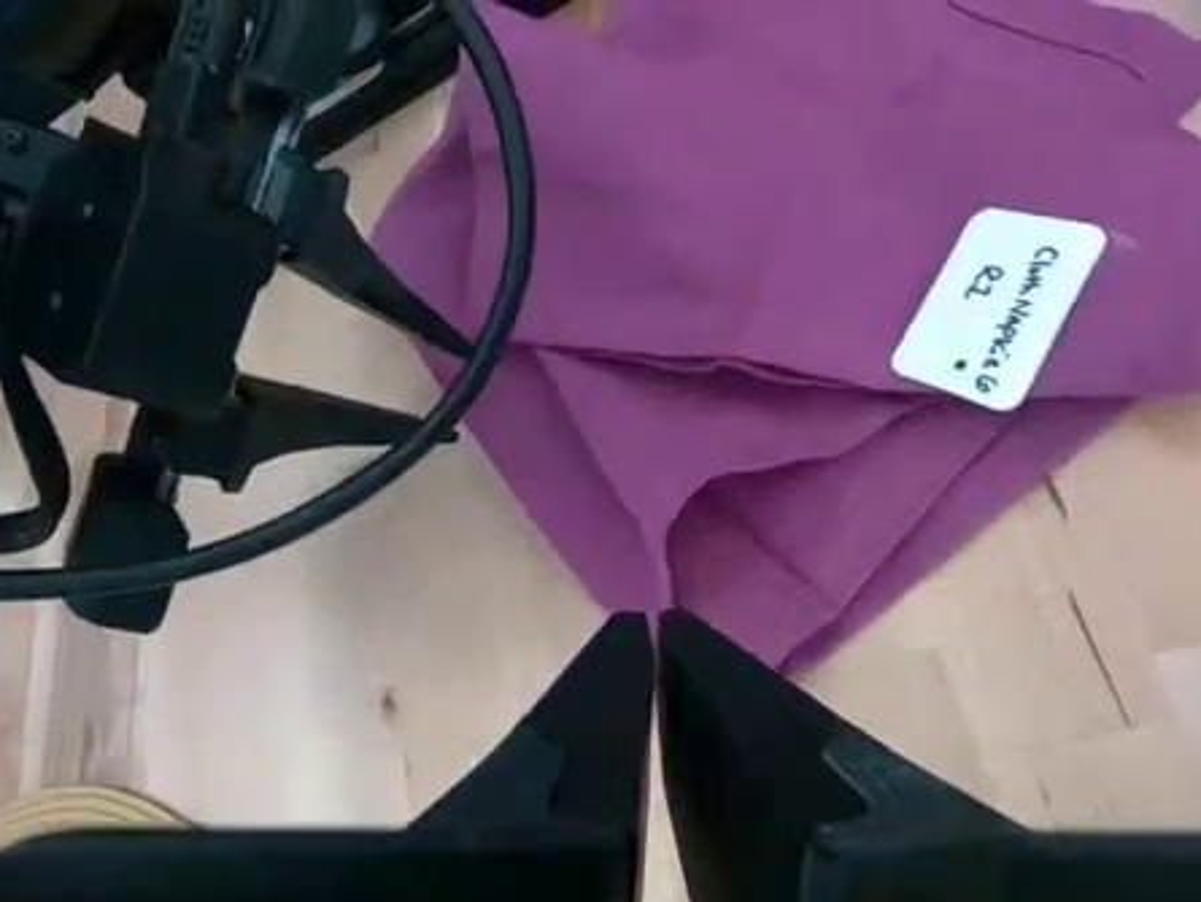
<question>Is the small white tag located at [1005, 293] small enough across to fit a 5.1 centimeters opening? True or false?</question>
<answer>True.</answer>
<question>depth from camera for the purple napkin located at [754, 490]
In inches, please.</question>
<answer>Close to 10.1 inches.</answer>
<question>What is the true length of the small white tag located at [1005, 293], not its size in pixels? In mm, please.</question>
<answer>It comes to about 55 millimeters.</answer>
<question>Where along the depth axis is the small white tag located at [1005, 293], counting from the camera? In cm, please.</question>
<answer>The small white tag located at [1005, 293] sits about 23.2 centimeters away.</answer>
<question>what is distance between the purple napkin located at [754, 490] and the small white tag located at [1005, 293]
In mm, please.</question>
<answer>They're about 85 millimeters apart.</answer>
